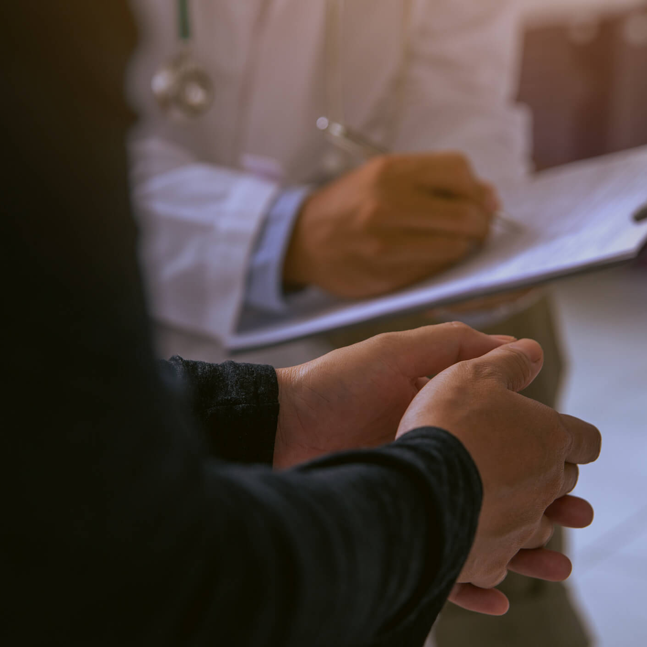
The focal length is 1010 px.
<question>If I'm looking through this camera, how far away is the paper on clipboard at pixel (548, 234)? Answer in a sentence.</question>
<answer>The estimated depth of the paper on clipboard at pixel (548, 234) from the camera is 47.5 centimeters.</answer>
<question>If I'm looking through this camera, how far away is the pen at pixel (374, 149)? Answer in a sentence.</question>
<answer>The estimated depth of the pen at pixel (374, 149) from the camera is 52.7 centimeters.</answer>
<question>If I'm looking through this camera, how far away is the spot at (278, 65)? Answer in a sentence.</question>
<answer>The estimated depth of the spot at (278, 65) from the camera is 58.1 centimeters.</answer>
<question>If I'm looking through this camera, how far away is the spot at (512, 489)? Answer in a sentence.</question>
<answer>The estimated depth of the spot at (512, 489) from the camera is 33.0 centimeters.</answer>
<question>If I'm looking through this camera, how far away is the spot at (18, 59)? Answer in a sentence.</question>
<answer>The estimated depth of the spot at (18, 59) from the camera is 24.1 centimeters.</answer>
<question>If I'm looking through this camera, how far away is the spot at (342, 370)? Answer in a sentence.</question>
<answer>The estimated depth of the spot at (342, 370) from the camera is 39.3 centimeters.</answer>
